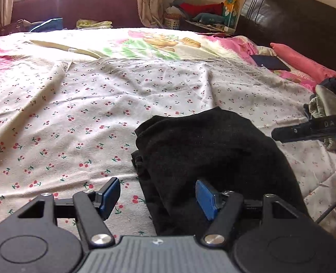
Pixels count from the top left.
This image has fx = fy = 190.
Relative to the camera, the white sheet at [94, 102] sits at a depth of 363 mm.
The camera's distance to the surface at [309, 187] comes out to 286 mm.
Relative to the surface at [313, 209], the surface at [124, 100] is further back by 147 mm.
